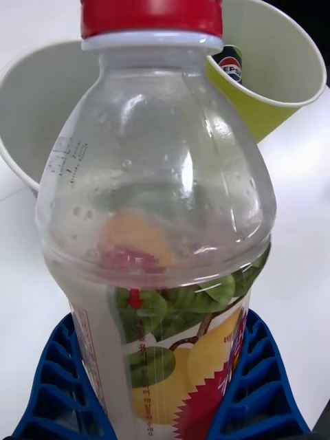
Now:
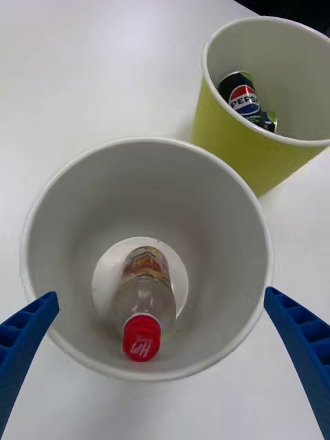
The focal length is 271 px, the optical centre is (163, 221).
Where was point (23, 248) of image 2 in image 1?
out of view
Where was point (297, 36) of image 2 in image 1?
[285, 27]
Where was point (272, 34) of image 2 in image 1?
[266, 19]
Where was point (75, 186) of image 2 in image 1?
[57, 67]
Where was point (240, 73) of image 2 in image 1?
[232, 47]
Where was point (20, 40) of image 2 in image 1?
out of view
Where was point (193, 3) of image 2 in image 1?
out of view
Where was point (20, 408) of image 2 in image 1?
out of view
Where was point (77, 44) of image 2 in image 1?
out of view
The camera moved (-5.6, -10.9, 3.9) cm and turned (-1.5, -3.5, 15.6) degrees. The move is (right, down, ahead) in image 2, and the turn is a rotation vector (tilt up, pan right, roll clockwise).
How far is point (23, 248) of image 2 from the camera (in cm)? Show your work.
Match in image 1: out of view, so can't triangulate
Estimated depth ~ 20.6 cm
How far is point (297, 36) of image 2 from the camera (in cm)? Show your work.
Match in image 1: (285, 27)
Lens distortion: small
Corrected for the turn = (285, 27) rotated by (1.5, 3.5, -15.6) degrees = (247, -18)
Disparity in y = -18 - 36 = -54 px
Pixels from centre = -18 - 221 = -239 px
Depth = (focal length * move down - pixels from centre * move ahead) / disparity = (271 * (-10.9) - (-239) * 3.9) / (-54) = (-2953.9 - (-932.1)) / (-54) = -2021.8 / (-54) = 37.4 cm
